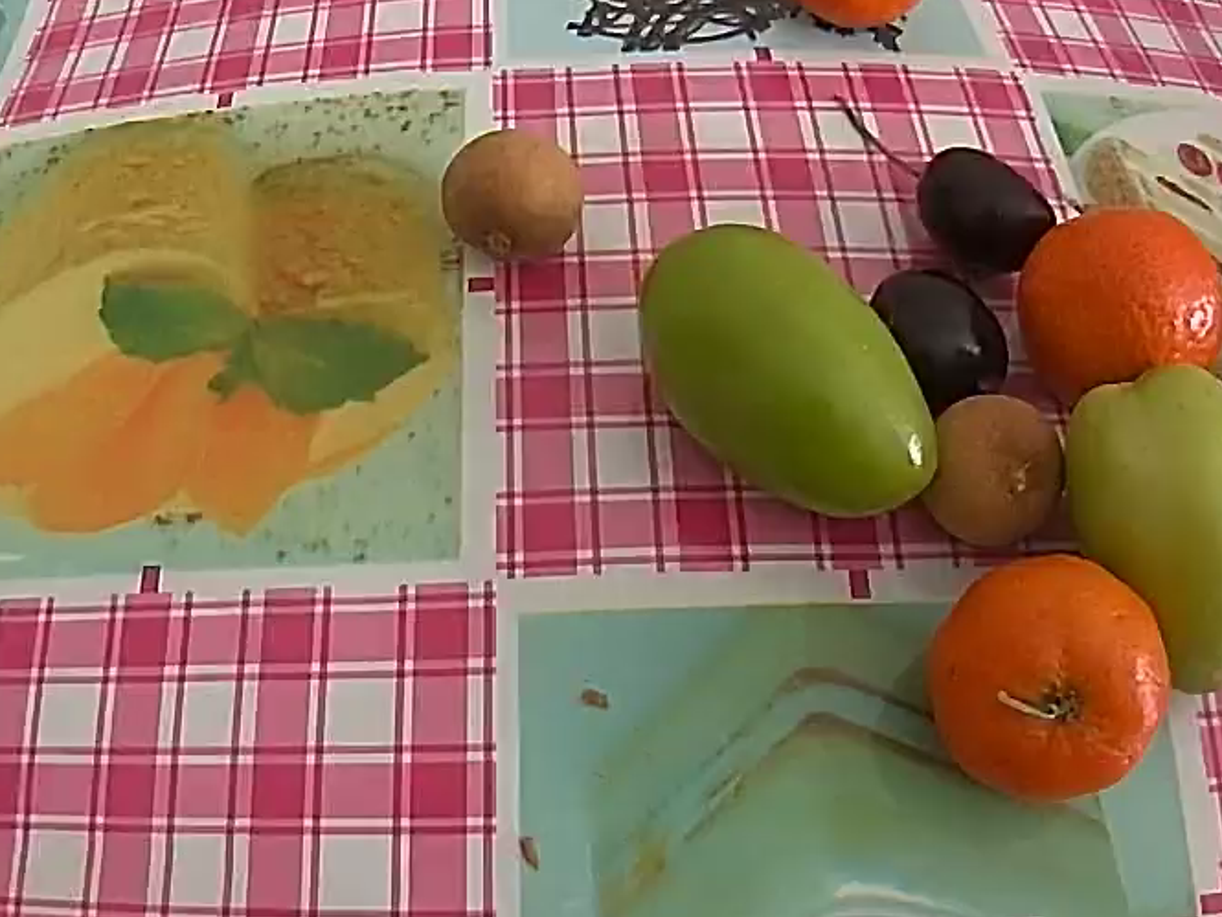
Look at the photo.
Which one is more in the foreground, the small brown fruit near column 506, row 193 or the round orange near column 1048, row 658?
round orange
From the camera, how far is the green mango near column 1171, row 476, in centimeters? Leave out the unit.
14.7
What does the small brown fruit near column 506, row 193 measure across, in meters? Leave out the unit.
0.026
